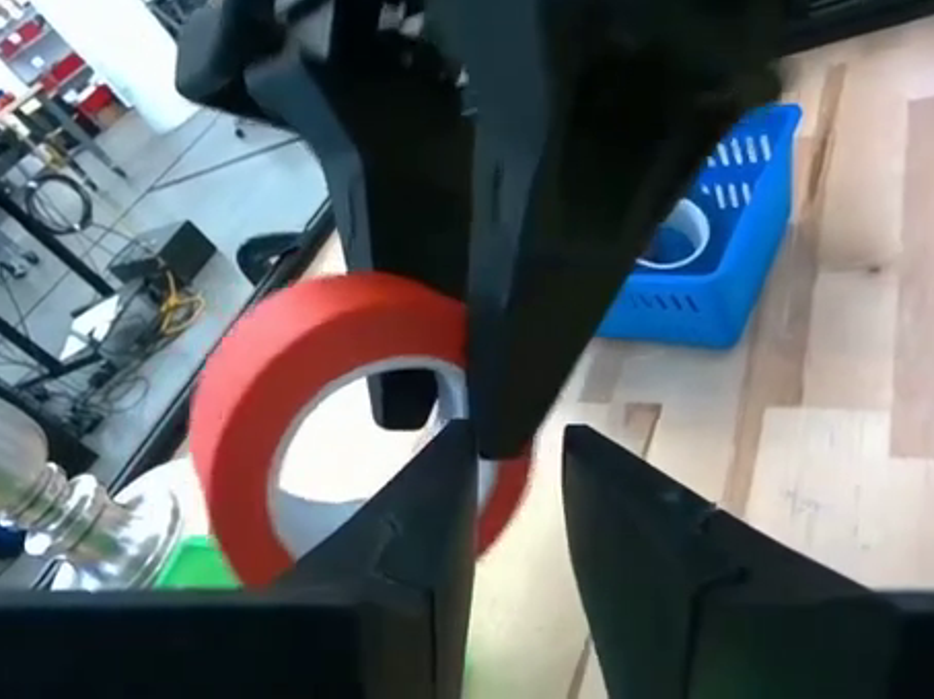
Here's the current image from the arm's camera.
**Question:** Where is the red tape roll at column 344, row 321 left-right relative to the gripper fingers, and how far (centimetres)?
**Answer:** 2.7 centimetres to the left

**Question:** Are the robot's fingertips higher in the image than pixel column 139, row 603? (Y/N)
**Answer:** Y

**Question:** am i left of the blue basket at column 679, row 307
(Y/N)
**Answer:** Y

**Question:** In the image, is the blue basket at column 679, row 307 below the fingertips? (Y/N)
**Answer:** N

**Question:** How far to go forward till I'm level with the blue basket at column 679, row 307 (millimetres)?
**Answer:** 177 millimetres

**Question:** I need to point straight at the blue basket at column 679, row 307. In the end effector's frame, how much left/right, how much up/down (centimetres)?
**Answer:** 8.4 centimetres to the right and 3.1 centimetres down

